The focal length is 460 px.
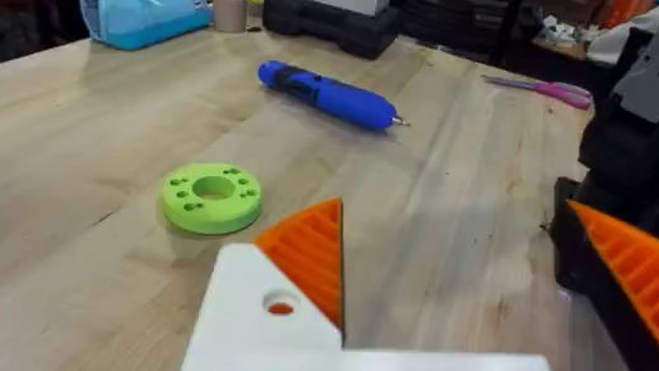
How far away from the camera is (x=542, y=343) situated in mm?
354

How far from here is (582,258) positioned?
14.4 centimetres

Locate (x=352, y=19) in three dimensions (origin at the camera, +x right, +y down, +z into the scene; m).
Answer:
(0.043, -0.302, 0.836)

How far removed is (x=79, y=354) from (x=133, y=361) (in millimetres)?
34

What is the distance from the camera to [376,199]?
19.04 inches

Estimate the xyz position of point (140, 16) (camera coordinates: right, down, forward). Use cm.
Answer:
(-28.1, -25.0, 69.2)

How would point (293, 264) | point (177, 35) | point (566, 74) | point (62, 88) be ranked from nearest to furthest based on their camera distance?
1. point (293, 264)
2. point (62, 88)
3. point (177, 35)
4. point (566, 74)

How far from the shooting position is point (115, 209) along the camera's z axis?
0.408 meters

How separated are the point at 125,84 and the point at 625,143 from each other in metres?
0.572

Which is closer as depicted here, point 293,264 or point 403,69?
point 293,264

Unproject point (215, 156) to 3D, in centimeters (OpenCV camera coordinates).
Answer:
(-12.4, -3.1, 50.2)

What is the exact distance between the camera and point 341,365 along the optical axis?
89 mm

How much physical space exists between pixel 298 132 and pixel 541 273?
320 millimetres

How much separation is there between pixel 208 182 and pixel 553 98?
2.182ft

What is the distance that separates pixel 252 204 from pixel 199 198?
0.046 m

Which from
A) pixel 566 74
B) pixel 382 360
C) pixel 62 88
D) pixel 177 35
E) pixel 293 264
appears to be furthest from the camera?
pixel 566 74

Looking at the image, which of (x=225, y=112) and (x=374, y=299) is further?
(x=225, y=112)

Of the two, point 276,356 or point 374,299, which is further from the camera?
point 374,299

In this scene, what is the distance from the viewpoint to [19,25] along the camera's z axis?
2.268 m

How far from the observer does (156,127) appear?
0.531 m

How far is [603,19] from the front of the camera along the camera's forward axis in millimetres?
1797

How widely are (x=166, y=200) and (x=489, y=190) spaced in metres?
0.354

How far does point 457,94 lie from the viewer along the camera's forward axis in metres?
0.768
